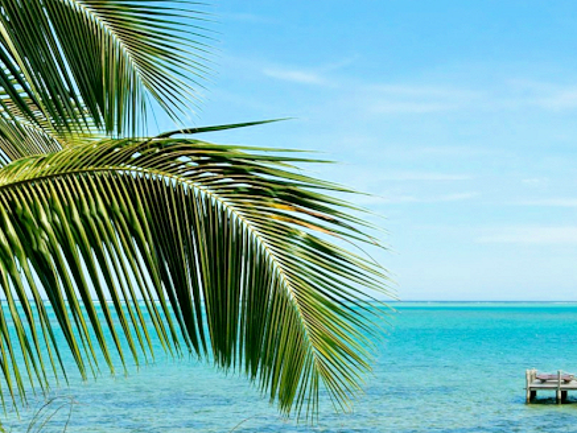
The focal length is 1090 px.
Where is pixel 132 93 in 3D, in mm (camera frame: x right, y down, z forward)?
(-699, -552, 4997)

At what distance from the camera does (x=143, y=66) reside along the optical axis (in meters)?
4.96

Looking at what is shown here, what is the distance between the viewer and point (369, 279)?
14.0ft

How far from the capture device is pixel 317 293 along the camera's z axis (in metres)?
4.24

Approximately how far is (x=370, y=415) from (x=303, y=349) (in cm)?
5007

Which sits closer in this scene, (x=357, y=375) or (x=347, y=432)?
(x=357, y=375)

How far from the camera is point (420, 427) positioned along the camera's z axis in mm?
48199

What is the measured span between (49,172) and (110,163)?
24 centimetres

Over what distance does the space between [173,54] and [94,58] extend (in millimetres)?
585

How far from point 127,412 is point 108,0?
5131 centimetres

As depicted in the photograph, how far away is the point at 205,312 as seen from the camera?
447cm

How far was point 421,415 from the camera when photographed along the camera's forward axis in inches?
2092

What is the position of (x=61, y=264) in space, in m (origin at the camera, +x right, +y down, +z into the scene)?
(-0.89, 0.19, 4.34)

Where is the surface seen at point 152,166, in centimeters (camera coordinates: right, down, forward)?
(-54, -19, 439)

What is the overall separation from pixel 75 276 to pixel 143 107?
1088 millimetres

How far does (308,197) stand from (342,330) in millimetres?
543

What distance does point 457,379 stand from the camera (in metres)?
75.8

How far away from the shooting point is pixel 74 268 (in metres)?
4.34

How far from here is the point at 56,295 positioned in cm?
433

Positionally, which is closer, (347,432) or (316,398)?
(316,398)

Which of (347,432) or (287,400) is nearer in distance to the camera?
(287,400)
